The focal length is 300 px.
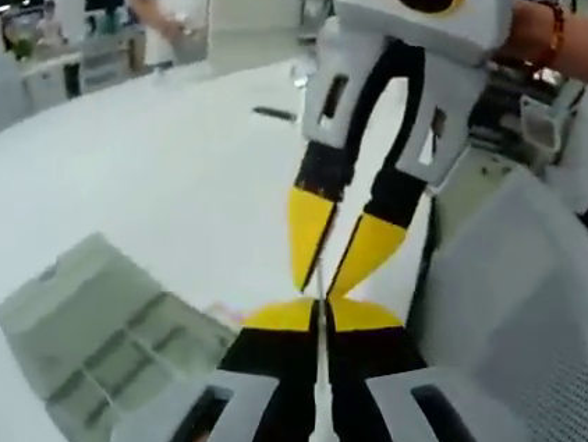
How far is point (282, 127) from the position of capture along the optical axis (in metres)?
0.631

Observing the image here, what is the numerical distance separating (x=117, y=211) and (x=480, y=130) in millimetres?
2789

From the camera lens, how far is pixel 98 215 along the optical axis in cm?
36.0

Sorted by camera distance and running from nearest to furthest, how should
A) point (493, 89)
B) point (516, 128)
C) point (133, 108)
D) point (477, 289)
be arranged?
point (477, 289) → point (133, 108) → point (516, 128) → point (493, 89)

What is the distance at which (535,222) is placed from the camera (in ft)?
0.599

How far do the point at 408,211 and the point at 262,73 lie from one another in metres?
1.157

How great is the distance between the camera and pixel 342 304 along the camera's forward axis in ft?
0.359

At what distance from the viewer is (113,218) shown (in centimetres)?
36.0

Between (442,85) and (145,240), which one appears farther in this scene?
(145,240)

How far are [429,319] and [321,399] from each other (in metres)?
0.134

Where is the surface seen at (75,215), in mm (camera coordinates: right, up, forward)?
(-324, -8, 353)

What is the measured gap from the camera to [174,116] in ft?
2.174

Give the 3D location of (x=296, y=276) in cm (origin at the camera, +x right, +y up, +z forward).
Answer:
(0.1, -2.7, 13.9)

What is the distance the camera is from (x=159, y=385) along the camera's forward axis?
205 millimetres

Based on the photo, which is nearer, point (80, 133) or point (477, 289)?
point (477, 289)

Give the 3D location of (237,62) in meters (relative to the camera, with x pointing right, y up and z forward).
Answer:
(-0.244, 0.640, 1.073)

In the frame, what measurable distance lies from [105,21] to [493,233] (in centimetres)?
402.4

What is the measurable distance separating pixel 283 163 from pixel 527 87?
2790 mm

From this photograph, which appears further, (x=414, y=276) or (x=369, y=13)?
(x=414, y=276)

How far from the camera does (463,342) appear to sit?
0.209 meters

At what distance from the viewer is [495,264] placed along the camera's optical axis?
8.41 inches

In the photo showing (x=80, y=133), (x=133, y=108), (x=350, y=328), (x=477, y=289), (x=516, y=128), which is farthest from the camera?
(x=516, y=128)

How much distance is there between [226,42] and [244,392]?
1.191 metres
